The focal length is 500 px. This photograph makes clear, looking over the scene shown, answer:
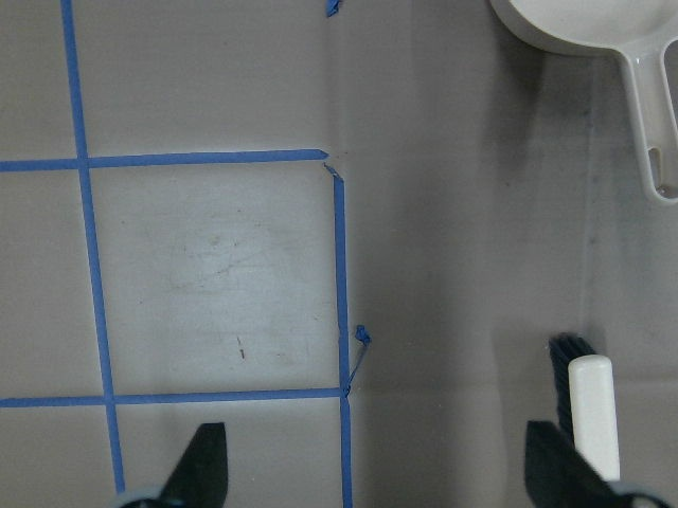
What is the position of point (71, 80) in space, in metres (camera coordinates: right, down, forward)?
(-0.246, -0.154, 0.440)

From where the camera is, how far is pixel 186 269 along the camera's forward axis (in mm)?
472

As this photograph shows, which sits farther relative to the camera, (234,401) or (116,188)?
(234,401)

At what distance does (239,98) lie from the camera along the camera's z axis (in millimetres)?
444

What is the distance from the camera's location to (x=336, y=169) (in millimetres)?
457

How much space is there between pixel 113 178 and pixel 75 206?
0.05 m

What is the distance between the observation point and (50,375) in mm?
488

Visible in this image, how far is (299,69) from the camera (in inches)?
17.32

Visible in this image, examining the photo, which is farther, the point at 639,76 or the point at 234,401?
the point at 234,401

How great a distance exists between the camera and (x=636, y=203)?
46.7 cm

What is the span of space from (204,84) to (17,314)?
288mm

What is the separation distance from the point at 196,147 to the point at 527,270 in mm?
331

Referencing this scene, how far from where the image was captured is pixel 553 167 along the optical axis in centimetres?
45.9

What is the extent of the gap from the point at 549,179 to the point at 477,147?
74 millimetres

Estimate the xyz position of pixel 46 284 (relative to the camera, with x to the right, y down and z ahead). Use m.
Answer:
(-0.289, 0.029, 0.473)

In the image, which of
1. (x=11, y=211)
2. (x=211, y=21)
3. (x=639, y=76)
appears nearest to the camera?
(x=639, y=76)

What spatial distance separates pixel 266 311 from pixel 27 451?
0.29 meters

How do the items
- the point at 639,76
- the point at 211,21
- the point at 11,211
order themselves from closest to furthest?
1. the point at 639,76
2. the point at 211,21
3. the point at 11,211

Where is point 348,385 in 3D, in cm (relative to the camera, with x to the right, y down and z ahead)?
(0.0, 13.1, 49.0)

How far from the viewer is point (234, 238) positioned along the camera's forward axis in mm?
467

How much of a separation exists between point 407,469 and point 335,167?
1.031 feet

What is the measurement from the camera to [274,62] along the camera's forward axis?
17.27 inches

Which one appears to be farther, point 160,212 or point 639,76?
point 160,212
